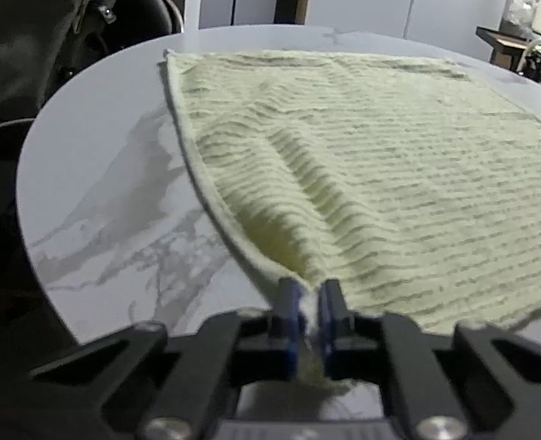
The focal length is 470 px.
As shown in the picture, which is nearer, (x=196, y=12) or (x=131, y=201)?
(x=131, y=201)

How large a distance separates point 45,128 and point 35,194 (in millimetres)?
73

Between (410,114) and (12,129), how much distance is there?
0.527m

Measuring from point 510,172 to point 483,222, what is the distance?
0.253 feet

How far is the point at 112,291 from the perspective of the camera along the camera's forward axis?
172 mm

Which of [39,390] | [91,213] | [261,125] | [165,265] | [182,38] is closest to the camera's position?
[39,390]

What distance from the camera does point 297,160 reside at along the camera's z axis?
257 mm

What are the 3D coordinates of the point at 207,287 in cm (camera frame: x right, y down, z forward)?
(-2.5, 2.6, 18.1)

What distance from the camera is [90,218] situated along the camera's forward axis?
205mm

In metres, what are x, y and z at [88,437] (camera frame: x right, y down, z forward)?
(-0.026, 0.031, 0.058)

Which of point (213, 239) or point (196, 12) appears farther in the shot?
point (196, 12)

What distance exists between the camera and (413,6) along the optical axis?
193.6cm

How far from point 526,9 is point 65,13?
2.264 m

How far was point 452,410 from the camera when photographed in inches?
2.49

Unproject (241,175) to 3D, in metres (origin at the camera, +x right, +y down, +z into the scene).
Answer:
(-0.015, -0.023, 0.241)

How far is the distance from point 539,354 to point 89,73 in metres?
0.364

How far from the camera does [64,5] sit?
23.72 inches

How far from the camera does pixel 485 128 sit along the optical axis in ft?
1.116

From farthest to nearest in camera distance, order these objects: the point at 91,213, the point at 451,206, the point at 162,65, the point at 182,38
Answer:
the point at 182,38 > the point at 162,65 > the point at 451,206 > the point at 91,213

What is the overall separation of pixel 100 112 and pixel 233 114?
9.1cm

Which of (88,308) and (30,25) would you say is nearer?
(88,308)

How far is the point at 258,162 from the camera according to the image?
0.251 m

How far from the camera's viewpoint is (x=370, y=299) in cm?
17.8
